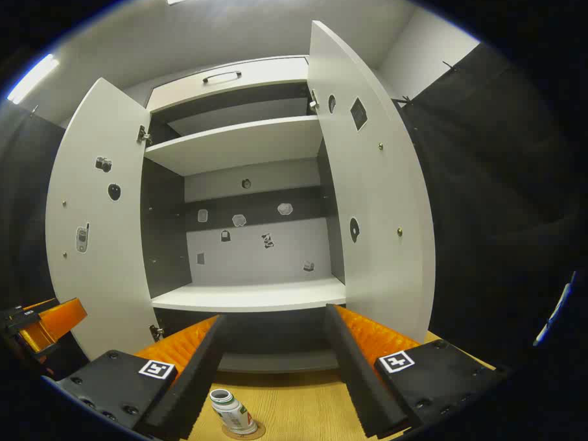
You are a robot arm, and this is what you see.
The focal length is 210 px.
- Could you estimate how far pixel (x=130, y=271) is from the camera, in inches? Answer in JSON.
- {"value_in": 13.9}
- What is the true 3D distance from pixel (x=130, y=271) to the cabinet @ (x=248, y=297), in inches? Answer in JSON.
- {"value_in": 12.7}
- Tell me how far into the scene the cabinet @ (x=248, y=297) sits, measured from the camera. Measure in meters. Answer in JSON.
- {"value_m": 0.524}
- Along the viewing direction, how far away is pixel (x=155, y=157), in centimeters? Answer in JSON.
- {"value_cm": 46.9}
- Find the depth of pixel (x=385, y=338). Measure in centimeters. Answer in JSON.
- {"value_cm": 9.1}
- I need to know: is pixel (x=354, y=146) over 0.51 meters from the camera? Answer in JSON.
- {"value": false}
